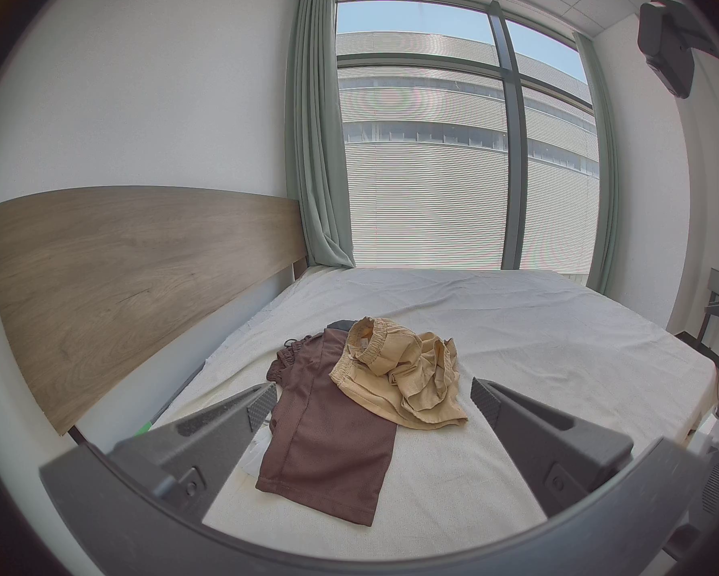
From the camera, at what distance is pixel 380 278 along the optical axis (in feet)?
4.061

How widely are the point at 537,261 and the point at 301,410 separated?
6.404 ft

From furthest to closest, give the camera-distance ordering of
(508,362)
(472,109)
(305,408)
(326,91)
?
(472,109)
(326,91)
(508,362)
(305,408)

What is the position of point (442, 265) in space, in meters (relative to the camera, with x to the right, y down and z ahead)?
(0.646, -0.173, 1.551)

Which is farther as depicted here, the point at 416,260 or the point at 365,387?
the point at 416,260

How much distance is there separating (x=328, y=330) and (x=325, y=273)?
76.5 centimetres

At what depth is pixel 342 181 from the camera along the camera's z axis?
4.151 ft

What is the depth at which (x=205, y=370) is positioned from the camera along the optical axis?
0.468 m

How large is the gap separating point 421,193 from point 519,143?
0.902 metres

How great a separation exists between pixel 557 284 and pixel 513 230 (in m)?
0.556

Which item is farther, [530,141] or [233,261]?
[530,141]

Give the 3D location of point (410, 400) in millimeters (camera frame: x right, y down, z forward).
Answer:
(99, 223, 379)

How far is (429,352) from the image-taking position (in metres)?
0.497

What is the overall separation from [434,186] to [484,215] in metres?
0.473

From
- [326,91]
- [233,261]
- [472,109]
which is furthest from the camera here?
[472,109]

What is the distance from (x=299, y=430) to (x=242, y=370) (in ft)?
0.900

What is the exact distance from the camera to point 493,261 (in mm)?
1534

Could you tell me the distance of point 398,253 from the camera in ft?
5.008

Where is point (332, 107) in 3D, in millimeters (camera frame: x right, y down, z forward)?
(-189, -1167, 1079)

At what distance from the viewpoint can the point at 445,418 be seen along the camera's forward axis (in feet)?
1.119

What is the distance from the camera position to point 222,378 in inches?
17.50

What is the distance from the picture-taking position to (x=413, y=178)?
1354 mm

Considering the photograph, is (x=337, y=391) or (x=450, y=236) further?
(x=450, y=236)
